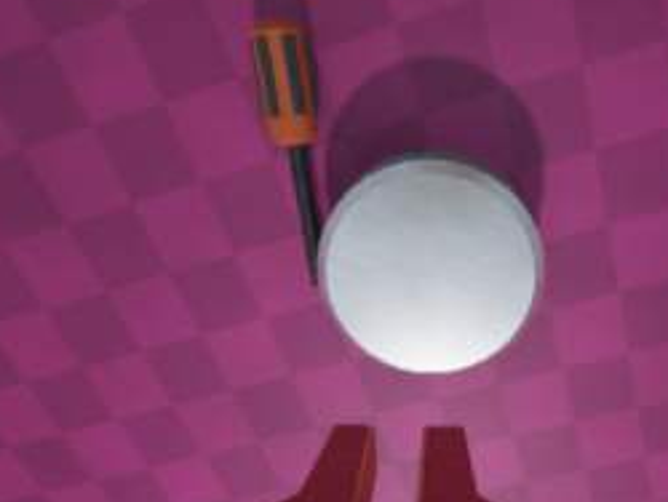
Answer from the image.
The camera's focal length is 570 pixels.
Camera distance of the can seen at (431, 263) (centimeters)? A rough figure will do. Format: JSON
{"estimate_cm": 20}

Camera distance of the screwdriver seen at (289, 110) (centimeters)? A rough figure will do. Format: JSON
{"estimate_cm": 22}

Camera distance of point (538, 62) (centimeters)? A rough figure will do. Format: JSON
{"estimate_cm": 21}

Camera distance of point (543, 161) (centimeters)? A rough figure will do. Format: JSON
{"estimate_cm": 22}

